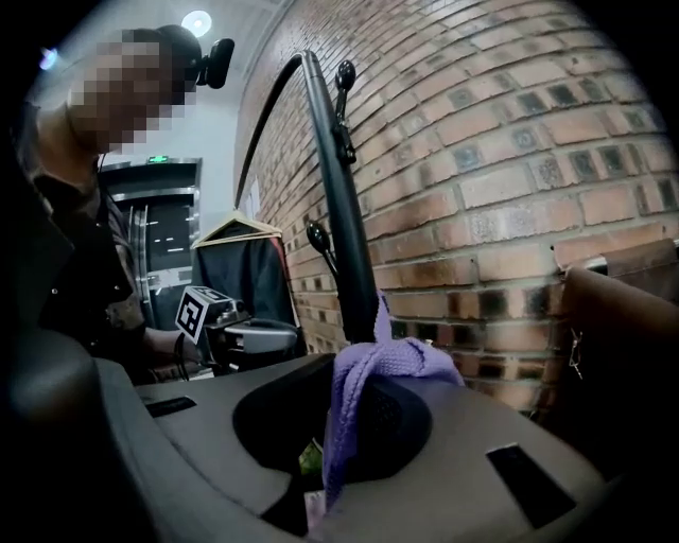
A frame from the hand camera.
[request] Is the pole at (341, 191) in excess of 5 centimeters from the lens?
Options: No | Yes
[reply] Yes
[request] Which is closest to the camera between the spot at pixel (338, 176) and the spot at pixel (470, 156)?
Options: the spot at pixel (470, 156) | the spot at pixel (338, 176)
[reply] the spot at pixel (338, 176)
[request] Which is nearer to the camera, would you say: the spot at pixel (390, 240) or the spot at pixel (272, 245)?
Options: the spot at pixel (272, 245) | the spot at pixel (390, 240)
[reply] the spot at pixel (390, 240)
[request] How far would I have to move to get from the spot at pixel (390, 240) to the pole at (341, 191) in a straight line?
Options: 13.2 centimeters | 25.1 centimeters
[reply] 25.1 centimeters
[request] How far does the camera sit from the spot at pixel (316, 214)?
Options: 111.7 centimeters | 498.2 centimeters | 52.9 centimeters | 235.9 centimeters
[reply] 52.9 centimeters
